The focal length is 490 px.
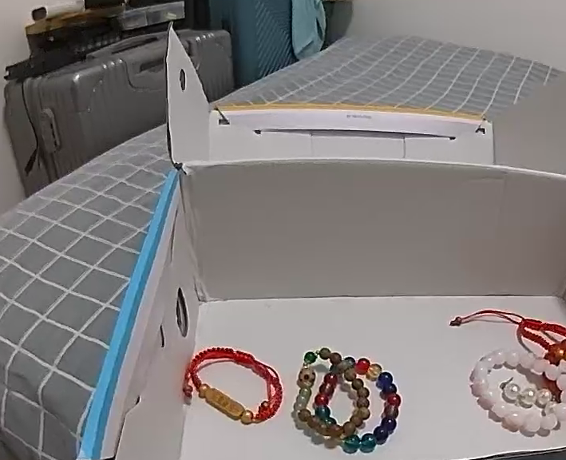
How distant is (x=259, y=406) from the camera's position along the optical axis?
0.967ft

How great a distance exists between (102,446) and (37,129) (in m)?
0.815

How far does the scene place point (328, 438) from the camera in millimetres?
279

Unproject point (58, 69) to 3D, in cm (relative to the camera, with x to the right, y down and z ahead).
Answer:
(-40.6, -31.4, 80.7)

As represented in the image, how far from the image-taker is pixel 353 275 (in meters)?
0.386

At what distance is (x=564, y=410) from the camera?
284mm

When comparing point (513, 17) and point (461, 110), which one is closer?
point (461, 110)

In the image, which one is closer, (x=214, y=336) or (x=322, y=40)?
(x=214, y=336)

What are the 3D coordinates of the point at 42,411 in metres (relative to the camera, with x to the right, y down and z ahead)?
(-0.186, 0.128, 0.323)

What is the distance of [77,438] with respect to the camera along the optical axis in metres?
0.299

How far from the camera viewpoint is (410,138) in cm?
57.4

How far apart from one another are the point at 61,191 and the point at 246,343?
36.5cm

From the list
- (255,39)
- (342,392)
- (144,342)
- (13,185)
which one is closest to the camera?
(144,342)

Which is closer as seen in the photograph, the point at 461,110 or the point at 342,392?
the point at 342,392

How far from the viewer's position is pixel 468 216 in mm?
360

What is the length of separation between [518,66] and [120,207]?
108.0 cm

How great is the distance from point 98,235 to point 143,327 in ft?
0.976

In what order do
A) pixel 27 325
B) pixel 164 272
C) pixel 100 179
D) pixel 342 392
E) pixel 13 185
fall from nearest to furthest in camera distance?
pixel 164 272 < pixel 342 392 < pixel 27 325 < pixel 100 179 < pixel 13 185

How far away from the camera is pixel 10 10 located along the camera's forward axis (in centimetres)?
81.7

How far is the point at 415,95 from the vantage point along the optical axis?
0.997 m

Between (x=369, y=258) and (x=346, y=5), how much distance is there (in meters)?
1.258

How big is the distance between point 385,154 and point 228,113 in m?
0.189

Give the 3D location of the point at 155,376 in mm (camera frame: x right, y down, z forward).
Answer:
(-67, 73, 239)
